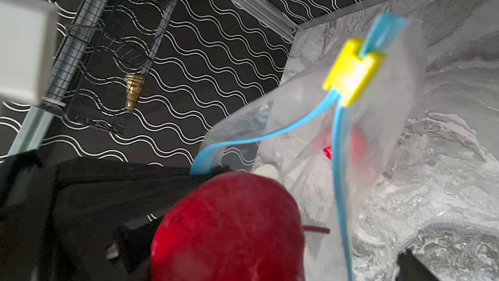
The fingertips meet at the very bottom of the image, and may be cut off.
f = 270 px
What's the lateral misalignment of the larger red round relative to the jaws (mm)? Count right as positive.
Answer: -14
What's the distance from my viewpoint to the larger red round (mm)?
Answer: 80
